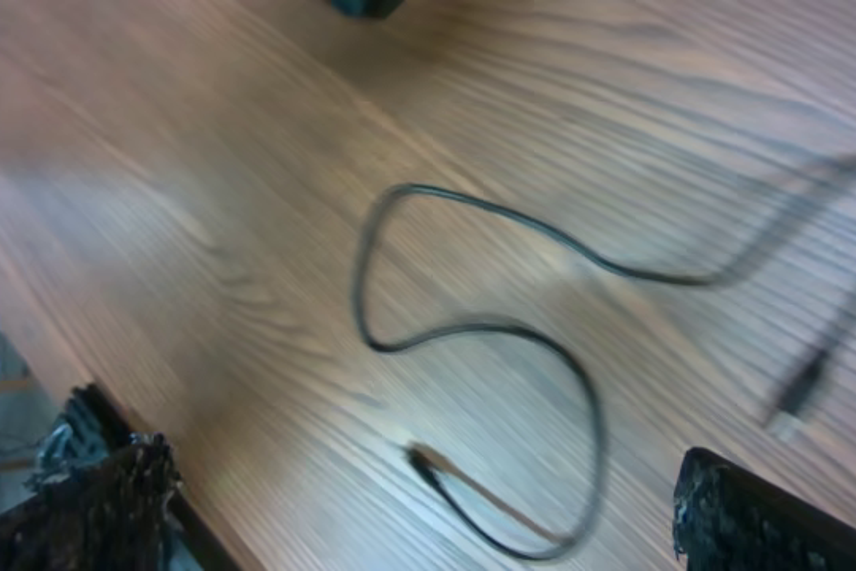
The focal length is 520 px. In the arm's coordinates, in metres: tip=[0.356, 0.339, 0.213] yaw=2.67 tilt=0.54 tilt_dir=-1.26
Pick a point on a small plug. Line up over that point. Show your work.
Small plug: pixel (804, 386)
Where the gripper would land: (580, 325)
Error right in the image ≈ 0.109 m
Error up in the image ≈ -0.024 m
Image right, in the arm's axes = (cos(yaw), sin(yaw)) = (cos(2.67), sin(2.67)) = (-0.891, 0.454)
Image up, in the arm's axes = (-sin(yaw), cos(yaw)) = (-0.454, -0.891)
Move = error right × image right + error up × image up = 0.109 × (-0.891, 0.454) + (-0.024) × (-0.454, -0.891) = (-0.086, 0.071) m
New position = tip + move = (0.356, 0.339) + (-0.086, 0.071) = (0.270, 0.410) m
Distance to move = √((-0.086)² + 0.071²) = 0.112 m
Lined up before moving (within 0.02 m)? 0.112 ≥ 0.02, so no
